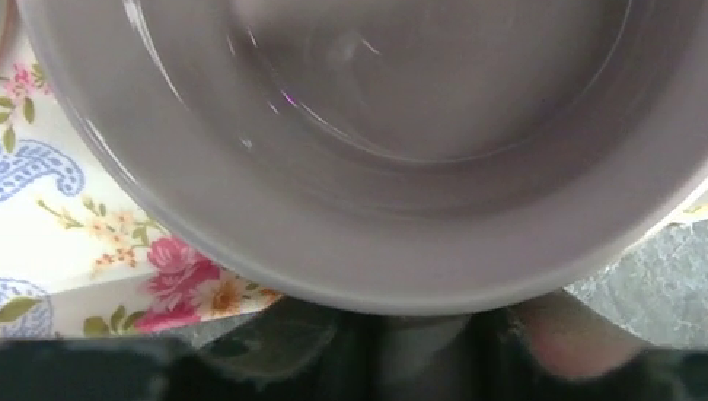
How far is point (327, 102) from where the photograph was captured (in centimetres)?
12.8

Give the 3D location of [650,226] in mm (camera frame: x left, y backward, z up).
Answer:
(-36, -72, -3)

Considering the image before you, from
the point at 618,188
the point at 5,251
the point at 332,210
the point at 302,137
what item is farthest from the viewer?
the point at 5,251

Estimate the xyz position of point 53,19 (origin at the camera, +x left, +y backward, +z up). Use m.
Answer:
(0.037, -0.081, 0.022)

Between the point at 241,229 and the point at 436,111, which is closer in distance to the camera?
the point at 241,229

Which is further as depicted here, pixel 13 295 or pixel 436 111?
pixel 13 295

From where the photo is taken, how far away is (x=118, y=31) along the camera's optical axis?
0.090 meters

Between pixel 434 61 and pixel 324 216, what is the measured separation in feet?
0.154

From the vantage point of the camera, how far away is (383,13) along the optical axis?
12.2 centimetres

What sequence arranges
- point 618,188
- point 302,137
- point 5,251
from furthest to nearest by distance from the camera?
point 5,251
point 302,137
point 618,188

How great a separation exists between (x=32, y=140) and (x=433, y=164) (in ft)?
0.374

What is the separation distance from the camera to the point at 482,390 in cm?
9.9

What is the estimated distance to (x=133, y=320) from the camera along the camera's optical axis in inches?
6.97

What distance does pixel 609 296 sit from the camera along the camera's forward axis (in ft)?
0.556

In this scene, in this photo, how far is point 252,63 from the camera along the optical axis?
12.3 centimetres

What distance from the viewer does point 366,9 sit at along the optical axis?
0.122 metres

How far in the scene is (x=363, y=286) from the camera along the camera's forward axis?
8.3cm

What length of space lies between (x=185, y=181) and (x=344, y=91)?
1.89 inches

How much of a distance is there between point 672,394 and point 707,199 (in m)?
0.126

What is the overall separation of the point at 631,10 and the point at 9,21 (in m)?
0.145

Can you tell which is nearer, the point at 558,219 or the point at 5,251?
the point at 558,219

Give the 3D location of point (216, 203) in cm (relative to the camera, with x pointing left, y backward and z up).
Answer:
(1.8, -8.9, 0.0)
